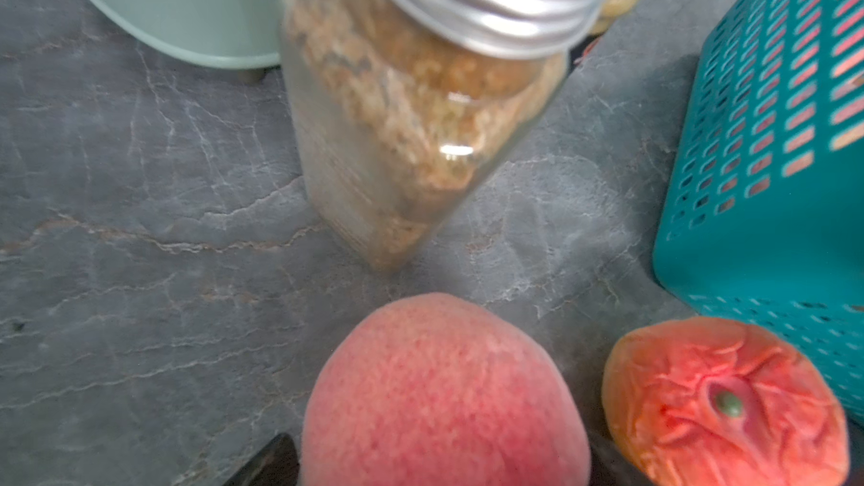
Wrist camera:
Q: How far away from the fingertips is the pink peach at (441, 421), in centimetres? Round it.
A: 4 centimetres in a straight line.
